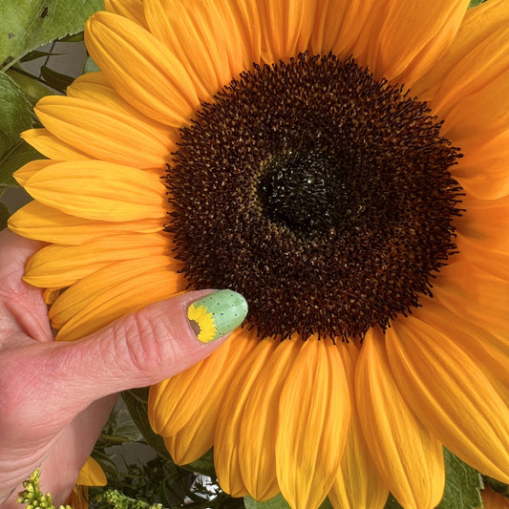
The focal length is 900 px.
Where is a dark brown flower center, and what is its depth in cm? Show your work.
Pixel: (313, 197)
Opposite edges: (179, 151), (454, 245)
Span in the image = sqrt((454 - 179)^2 + (245 - 151)^2) = 291 px
True span: about 8.9 cm
Distance = focal length * true span / span in the image = 900 * 8.9 / 291 = 27.5 cm
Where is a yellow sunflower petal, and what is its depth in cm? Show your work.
Pixel: (235, 422)
Opposite edges: (235, 495), (260, 342)
Span in the image = sqrt((260 - 235)^2 + (495 - 342)^2) = 155 px
True span: about 4.6 cm
Distance = focal length * true span / span in the image = 900 * 4.6 / 155 = 26.7 cm
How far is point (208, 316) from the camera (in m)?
0.257
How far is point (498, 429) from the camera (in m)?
0.243
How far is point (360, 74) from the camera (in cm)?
26.5
